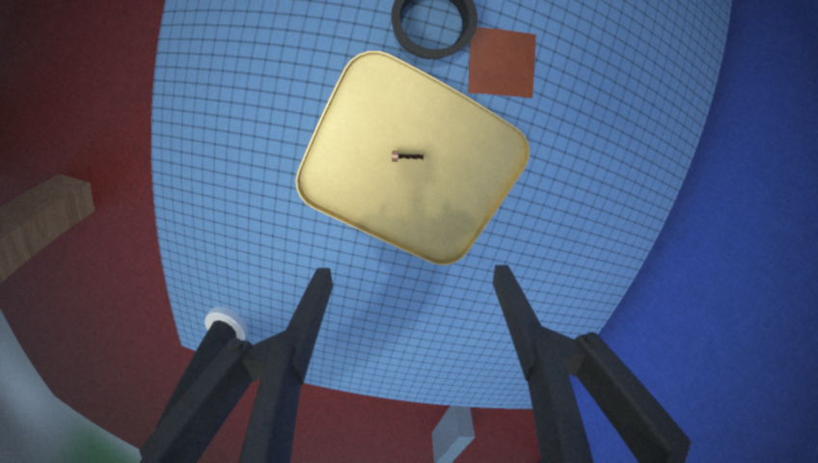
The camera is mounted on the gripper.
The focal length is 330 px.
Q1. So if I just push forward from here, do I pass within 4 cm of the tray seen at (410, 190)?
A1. no

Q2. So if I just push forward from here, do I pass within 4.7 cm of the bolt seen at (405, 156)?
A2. yes

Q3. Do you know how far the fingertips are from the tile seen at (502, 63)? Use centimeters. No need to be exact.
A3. around 35 cm

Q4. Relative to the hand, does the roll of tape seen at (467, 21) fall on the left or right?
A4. right

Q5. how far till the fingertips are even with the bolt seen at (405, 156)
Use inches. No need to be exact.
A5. around 12 in

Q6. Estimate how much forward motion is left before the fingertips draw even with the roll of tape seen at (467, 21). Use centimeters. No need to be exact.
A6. around 28 cm

